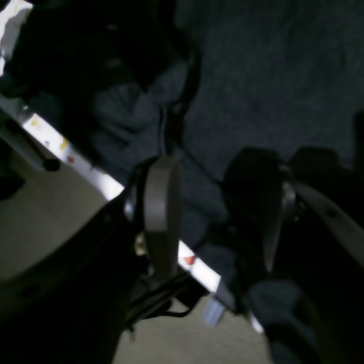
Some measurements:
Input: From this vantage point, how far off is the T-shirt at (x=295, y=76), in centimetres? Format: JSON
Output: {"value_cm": 17.0}
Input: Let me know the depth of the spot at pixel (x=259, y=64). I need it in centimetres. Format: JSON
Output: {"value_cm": 17.7}
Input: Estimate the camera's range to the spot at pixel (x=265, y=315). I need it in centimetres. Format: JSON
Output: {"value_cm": 18.1}
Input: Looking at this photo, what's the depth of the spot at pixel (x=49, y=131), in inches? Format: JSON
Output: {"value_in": 11.5}
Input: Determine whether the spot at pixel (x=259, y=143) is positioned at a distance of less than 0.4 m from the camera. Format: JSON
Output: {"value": true}
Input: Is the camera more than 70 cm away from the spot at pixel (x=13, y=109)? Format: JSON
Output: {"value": false}
